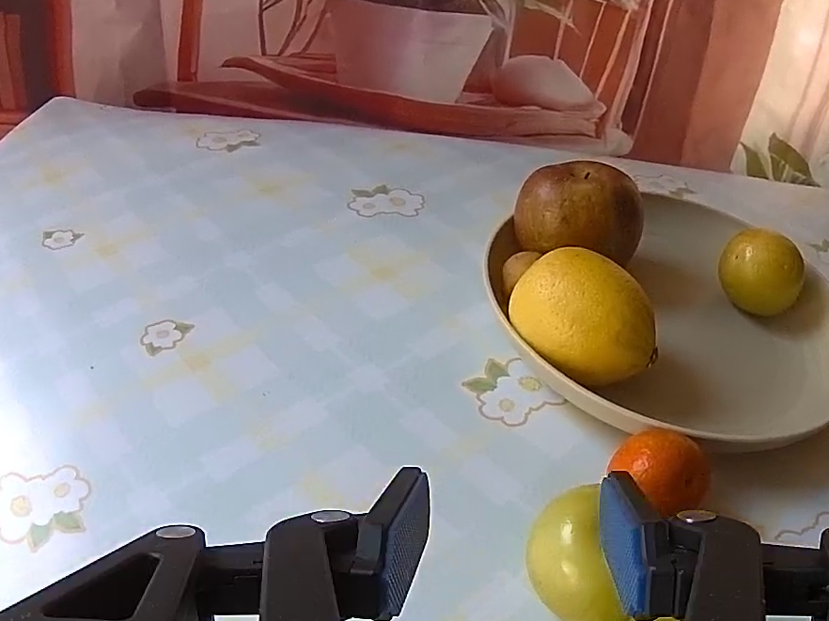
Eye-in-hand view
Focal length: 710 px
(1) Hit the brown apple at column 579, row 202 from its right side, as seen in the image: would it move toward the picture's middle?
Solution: yes
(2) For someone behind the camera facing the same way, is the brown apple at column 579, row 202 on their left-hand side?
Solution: no
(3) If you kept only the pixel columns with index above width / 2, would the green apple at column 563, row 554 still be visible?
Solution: yes
